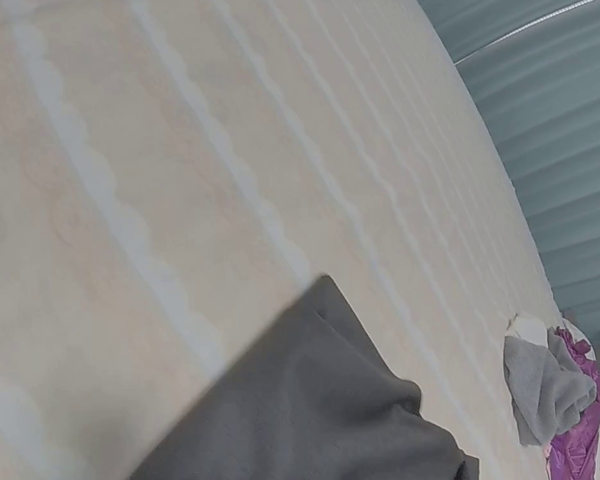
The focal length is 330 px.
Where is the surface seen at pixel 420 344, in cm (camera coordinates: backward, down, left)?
(-25.4, 8.4, -9.9)

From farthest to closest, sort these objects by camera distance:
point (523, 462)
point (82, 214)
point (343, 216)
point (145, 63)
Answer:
point (523, 462) > point (343, 216) > point (145, 63) > point (82, 214)

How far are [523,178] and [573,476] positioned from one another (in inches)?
51.32

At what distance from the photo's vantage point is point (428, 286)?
303 mm

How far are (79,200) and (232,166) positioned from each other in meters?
0.085

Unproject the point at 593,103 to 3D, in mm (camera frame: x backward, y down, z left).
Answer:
(-1057, -660, -1154)

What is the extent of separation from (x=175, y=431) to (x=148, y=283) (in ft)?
0.201

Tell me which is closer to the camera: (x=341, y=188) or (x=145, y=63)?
(x=145, y=63)

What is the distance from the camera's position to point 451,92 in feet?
2.592

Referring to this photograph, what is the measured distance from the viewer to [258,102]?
234 mm

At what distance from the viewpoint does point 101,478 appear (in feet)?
0.297

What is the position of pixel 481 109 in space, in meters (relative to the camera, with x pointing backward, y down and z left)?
(-1.365, -0.627, -0.771)

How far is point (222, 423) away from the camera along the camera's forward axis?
0.118 metres

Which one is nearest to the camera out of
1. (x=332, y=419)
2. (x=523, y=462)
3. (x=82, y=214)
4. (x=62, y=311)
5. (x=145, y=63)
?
(x=62, y=311)

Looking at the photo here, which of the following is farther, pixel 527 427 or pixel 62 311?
pixel 527 427

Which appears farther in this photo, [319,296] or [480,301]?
[480,301]

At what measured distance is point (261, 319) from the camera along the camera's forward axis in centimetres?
16.8

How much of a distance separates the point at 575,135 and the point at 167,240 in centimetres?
163.1

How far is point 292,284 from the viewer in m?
0.191

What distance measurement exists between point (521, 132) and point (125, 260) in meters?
1.621

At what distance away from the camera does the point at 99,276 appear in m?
0.127

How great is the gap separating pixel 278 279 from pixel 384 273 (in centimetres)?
10.6

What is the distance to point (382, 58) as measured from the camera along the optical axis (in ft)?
1.519
